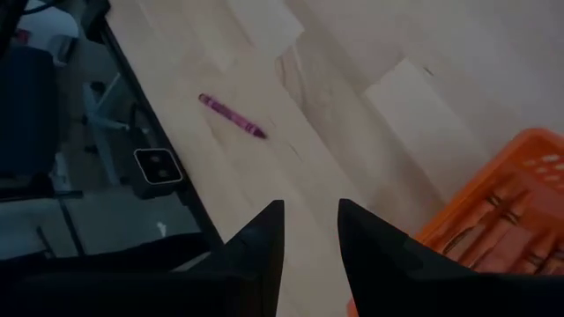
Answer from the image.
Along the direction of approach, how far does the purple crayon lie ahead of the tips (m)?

Roughly 0.192 meters.

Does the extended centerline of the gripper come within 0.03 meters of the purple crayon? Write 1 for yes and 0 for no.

0

